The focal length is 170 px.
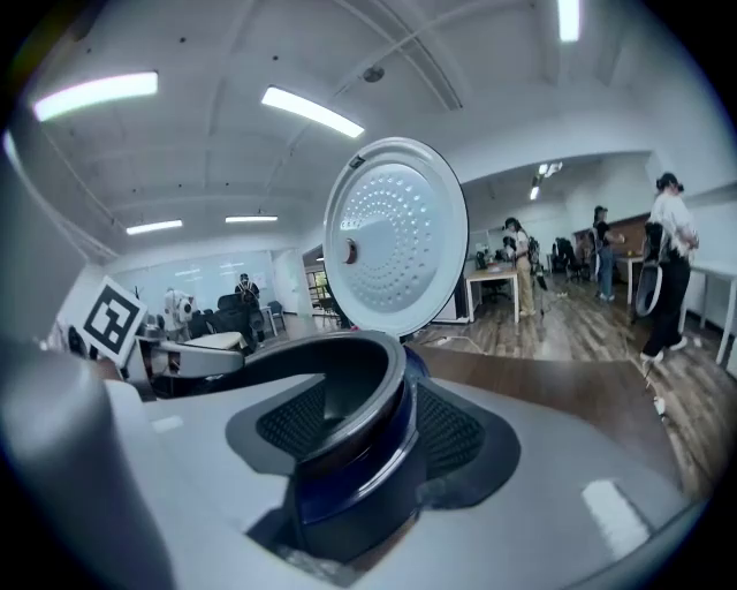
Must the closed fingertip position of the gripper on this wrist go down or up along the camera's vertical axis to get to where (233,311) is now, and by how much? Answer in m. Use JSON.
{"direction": "down", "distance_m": 0.167}

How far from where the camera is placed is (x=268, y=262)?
192.91 inches

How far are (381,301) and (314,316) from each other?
18.566 ft

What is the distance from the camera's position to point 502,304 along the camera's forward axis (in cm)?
295.3

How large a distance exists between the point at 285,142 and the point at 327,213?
359.1 centimetres

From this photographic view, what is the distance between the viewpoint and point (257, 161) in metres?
2.65

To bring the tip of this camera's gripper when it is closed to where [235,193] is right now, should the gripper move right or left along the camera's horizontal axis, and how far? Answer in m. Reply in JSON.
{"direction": "left", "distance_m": 3.177}

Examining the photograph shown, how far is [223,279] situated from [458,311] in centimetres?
566.1

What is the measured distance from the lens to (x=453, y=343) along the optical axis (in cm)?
203.7

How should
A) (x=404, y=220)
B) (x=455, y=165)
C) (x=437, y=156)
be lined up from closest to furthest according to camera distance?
(x=437, y=156) → (x=404, y=220) → (x=455, y=165)

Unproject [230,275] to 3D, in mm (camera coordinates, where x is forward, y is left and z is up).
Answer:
(4139, 3923, 470)

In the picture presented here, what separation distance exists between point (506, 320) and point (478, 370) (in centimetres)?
254.8

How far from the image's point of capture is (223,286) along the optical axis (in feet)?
13.15

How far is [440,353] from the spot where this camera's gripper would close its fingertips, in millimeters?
522

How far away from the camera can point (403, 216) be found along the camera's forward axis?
20.0 cm

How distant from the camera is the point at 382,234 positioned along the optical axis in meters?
0.23

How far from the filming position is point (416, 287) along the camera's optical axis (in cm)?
20.1

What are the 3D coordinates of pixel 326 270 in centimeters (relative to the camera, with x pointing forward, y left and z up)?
(33.6, 8.7, 4.4)

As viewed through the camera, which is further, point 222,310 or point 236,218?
point 236,218

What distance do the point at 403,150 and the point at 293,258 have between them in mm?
6049

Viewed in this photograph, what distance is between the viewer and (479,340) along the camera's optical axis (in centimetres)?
195.3

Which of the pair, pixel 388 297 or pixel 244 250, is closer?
pixel 388 297

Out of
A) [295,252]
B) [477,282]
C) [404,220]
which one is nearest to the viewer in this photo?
[404,220]

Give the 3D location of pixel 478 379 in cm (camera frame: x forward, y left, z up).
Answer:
(37.3, -26.8, -21.8)

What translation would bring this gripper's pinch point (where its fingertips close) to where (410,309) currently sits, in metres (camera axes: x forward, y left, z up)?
(0.101, -0.054, 0.033)

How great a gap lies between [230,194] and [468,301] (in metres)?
5.39

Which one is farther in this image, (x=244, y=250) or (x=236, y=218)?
(x=244, y=250)
